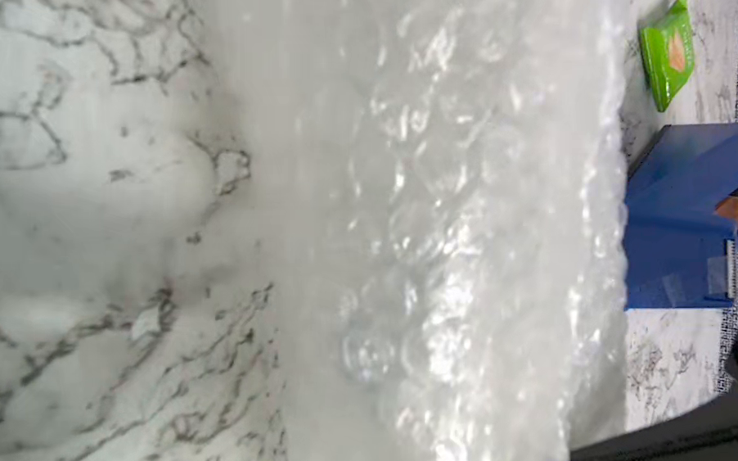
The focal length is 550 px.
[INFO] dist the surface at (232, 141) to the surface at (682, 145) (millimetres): 317
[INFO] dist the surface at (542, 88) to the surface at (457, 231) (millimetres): 24
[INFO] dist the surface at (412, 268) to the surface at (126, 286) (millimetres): 54
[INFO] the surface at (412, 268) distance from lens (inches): 3.7
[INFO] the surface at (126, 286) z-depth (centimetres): 10.7
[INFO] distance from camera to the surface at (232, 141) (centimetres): 12.1
